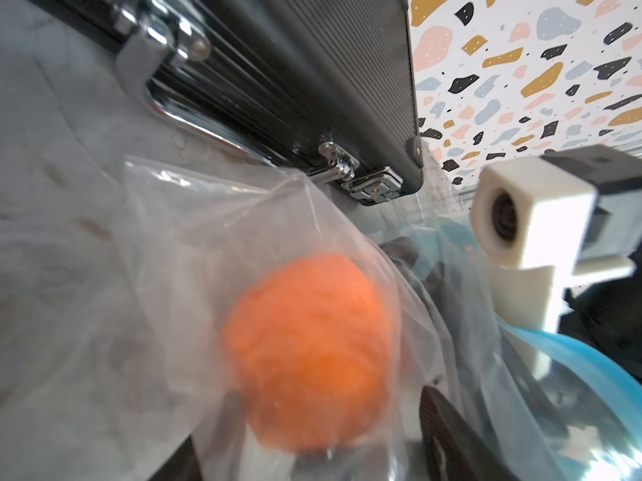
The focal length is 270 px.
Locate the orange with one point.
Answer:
(307, 353)

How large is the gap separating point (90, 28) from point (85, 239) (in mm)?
66

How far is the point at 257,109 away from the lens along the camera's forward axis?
12.4 centimetres

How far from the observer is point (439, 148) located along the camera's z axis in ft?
1.870

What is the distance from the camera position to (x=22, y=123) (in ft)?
0.296

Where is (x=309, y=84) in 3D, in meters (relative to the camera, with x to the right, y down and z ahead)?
(-0.004, -0.061, 0.116)

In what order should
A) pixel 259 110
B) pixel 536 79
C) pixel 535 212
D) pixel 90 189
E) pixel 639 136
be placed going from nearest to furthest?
pixel 535 212 → pixel 90 189 → pixel 259 110 → pixel 536 79 → pixel 639 136

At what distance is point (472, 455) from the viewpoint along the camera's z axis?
0.198 ft

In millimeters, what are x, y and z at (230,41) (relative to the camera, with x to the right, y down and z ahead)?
(-30, -63, 96)

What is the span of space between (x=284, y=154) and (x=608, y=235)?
0.143 meters

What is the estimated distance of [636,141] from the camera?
21.55 inches

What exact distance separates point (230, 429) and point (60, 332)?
2.44 inches

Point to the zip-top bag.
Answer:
(203, 233)

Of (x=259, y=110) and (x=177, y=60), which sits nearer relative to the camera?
(x=177, y=60)

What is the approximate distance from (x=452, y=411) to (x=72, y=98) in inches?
6.23

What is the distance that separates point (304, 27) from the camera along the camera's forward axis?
11.1cm

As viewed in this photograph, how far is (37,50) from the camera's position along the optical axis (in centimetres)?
9.5

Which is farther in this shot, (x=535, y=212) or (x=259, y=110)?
(x=259, y=110)

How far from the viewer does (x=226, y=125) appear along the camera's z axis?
13.3 centimetres
